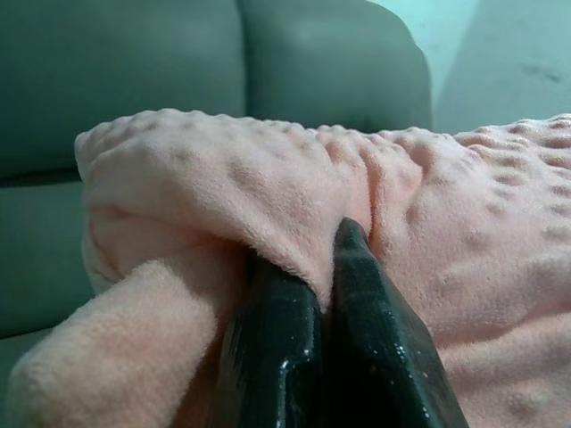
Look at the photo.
1. Pixel <470, 181> or the pink fabric at <294, 205>: which one is nearer the camera?
the pink fabric at <294, 205>
2. Pixel <416, 329> or pixel <473, 351>: which one is nearer the camera?
pixel <416, 329>
3. How far off is pixel <189, 263> from whoever took this picture?
74 millimeters
